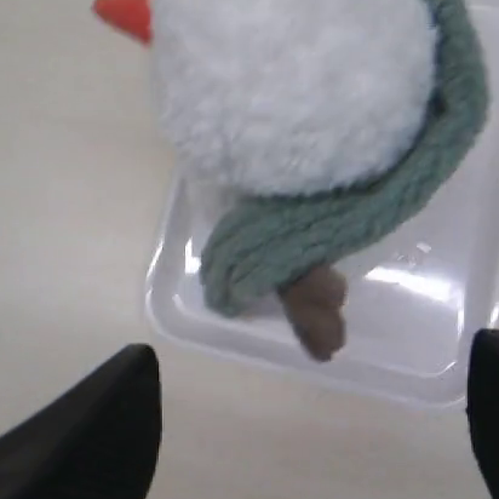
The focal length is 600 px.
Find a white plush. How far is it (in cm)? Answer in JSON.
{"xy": [294, 78], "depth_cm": 17.5}
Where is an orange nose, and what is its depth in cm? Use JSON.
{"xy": [125, 10], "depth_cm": 20.7}
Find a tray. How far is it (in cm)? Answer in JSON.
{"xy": [429, 286], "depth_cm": 34.1}
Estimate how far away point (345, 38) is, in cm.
17.1
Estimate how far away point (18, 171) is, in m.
0.37
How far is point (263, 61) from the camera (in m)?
0.17
